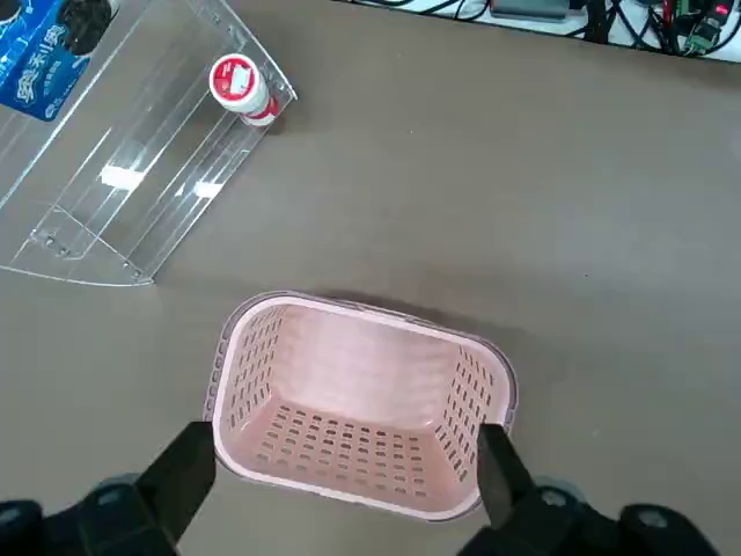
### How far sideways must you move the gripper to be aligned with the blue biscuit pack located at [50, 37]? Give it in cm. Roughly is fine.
24 centimeters to the left to line up with the blue biscuit pack located at [50, 37].

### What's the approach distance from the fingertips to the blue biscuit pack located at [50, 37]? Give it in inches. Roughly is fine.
8 inches from the fingertips.

